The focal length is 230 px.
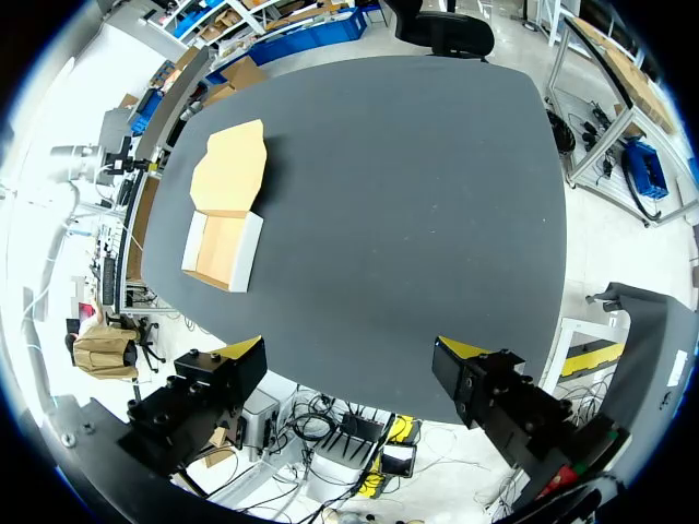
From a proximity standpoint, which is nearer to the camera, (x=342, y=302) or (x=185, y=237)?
(x=342, y=302)

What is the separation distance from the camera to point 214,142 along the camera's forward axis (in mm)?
399

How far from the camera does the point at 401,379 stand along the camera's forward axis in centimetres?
28.6

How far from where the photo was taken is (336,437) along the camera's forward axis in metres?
0.89

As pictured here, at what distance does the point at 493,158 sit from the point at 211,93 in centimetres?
227.6

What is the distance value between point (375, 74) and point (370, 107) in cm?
11.3

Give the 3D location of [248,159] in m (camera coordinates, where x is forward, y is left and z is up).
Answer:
(0.357, 0.187, 0.185)

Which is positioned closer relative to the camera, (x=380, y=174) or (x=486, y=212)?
(x=486, y=212)

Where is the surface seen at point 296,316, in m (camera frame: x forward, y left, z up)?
(0.351, 0.088, -0.085)

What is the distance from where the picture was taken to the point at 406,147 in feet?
1.07

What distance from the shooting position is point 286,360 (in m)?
0.35

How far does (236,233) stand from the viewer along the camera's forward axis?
0.42 meters

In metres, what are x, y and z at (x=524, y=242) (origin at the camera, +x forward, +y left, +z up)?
(0.252, -0.239, 0.027)

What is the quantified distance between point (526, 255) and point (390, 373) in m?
0.25

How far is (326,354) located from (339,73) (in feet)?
1.91

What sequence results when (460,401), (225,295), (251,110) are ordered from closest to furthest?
(460,401) < (225,295) < (251,110)

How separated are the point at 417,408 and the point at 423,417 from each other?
18 mm

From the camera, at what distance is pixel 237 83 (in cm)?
123.0

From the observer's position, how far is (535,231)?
247 millimetres

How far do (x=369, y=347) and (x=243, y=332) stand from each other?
0.799 ft

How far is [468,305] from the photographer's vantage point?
27.2 cm

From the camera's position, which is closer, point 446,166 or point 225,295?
point 446,166

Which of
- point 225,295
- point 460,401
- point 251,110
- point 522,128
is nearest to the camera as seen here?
point 460,401
